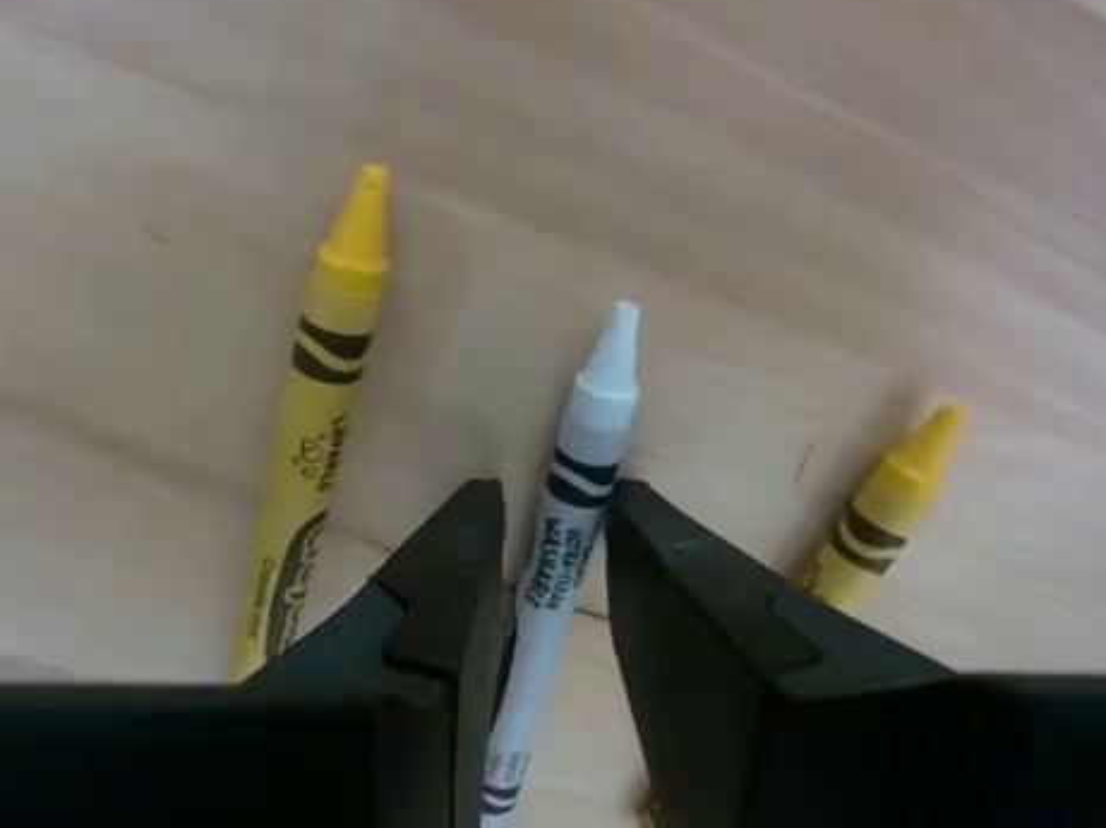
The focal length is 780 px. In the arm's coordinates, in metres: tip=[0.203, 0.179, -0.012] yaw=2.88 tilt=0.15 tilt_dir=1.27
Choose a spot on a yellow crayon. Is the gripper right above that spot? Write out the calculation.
Yellow crayon: pixel (339, 315)
Going straight down, the gripper lands at: (569, 523)
Error right in the image ~ -0.028 m
Error up in the image ~ 0.035 m
Image right, in the arm's axes = (cos(yaw), sin(yaw)) = (cos(2.88), sin(2.88)) = (-0.966, 0.259)
Image up, in the arm's axes = (-sin(yaw), cos(yaw)) = (-0.259, -0.966)
Move = error right * image right + error up * image up = -0.028 * (-0.966, 0.259) + 0.035 * (-0.259, -0.966) = (0.018, -0.041) m
Goal = tip + move = (0.203, 0.179) + (0.018, -0.041) = (0.221, 0.138) m
Distance to move = sqrt(0.018**2 + (-0.041)**2) = 0.045 m
Lined up (within 0.02 m)? 0.045 >= 0.02, so no
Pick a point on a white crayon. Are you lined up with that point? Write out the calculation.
White crayon: pixel (600, 406)
Going straight down, the gripper lands at: (569, 523)
Error right in the image ~ 0.001 m
Error up in the image ~ 0.023 m
Image right, in the arm's axes = (cos(yaw), sin(yaw)) = (cos(2.88), sin(2.88)) = (-0.966, 0.259)
Image up, in the arm's axes = (-sin(yaw), cos(yaw)) = (-0.259, -0.966)
Move = error right * image right + error up * image up = 0.001 * (-0.966, 0.259) + 0.023 * (-0.259, -0.966) = (-0.007, -0.022) m
Goal = tip + move = (0.203, 0.179) + (-0.007, -0.022) = (0.196, 0.157) m
Distance to move = sqrt((-0.007)**2 + (-0.022)**2) = 0.023 m
Lined up (within 0.02 m)? 0.023 >= 0.02, so no
